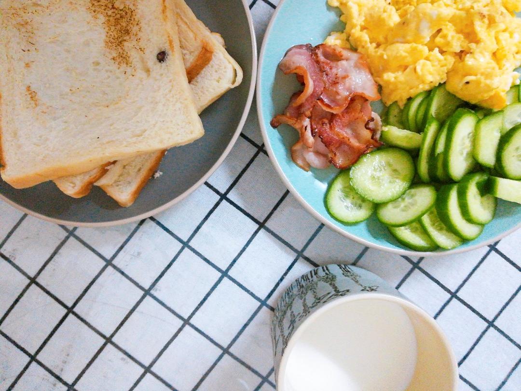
Estimate the actual length of the cucumber slice at 460,144. I need it in centimeters. Just the number.
4.2
Find the true width of the crispy bacon at 330,106. I need it in centimeters. Just the number.
6.5
